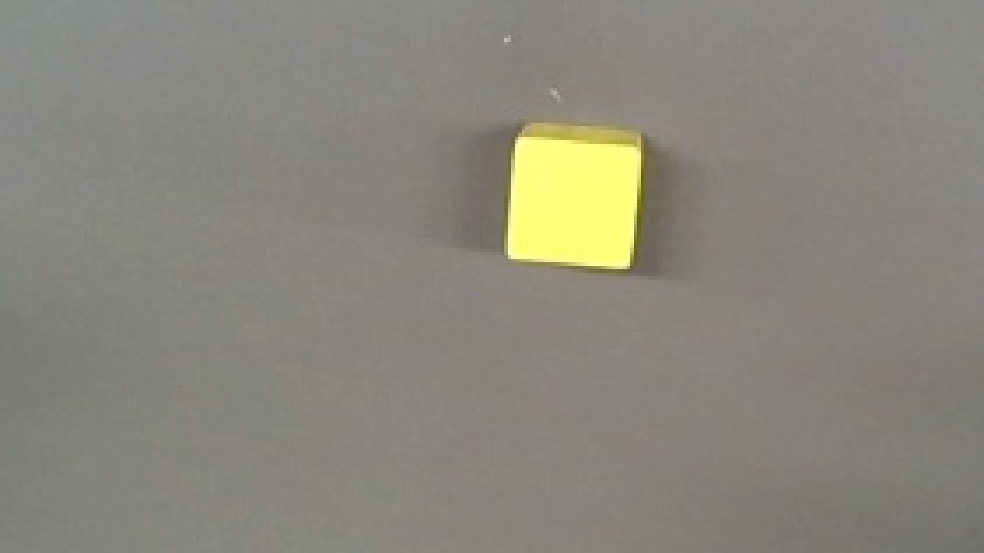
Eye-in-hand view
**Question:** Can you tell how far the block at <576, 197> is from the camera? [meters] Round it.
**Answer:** 0.53

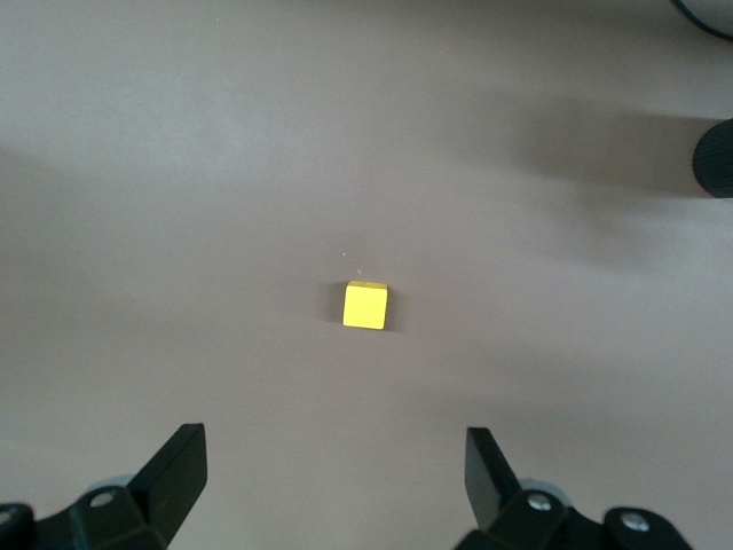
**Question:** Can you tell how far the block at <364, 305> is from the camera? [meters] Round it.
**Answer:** 0.53

